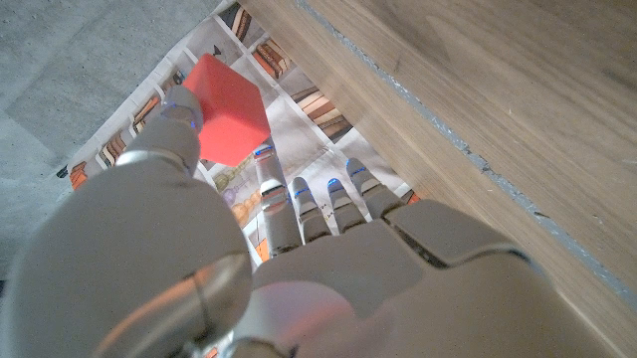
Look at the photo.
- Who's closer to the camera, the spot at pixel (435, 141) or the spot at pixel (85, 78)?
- The spot at pixel (435, 141).
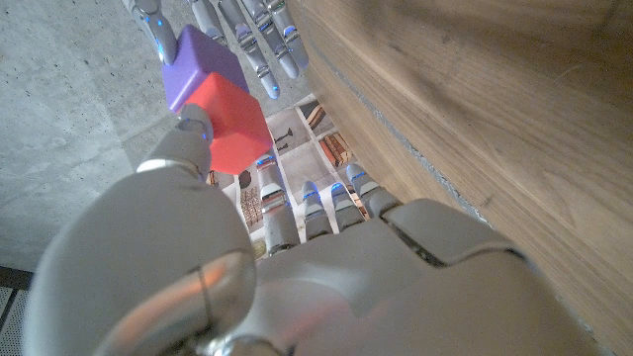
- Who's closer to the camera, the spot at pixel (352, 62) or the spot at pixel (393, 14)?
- The spot at pixel (393, 14).
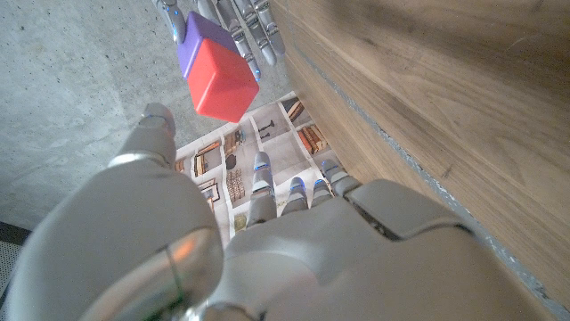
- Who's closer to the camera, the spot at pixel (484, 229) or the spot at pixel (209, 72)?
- The spot at pixel (209, 72).
